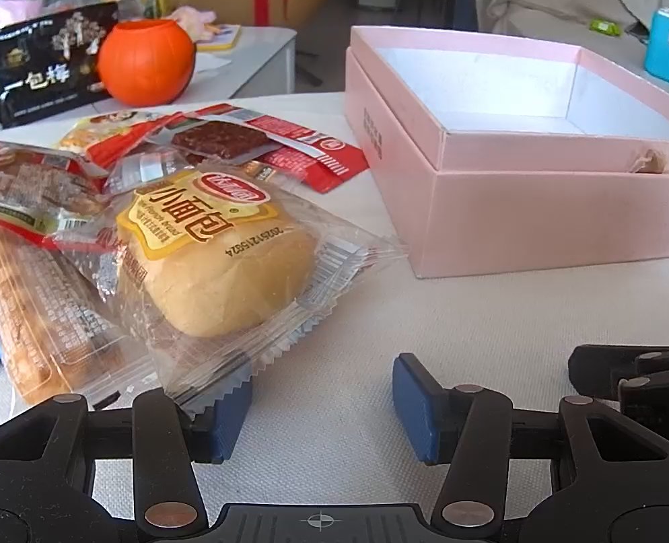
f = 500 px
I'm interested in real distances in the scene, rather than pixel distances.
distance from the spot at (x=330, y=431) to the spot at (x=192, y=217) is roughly 0.078 m
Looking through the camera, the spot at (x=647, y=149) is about 0.194 m away.
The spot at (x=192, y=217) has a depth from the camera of 0.144 m.
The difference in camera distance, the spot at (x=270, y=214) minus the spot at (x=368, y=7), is -3.725 m.
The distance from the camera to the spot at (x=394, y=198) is 0.245 m.
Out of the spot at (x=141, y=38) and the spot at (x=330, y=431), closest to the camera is the spot at (x=330, y=431).
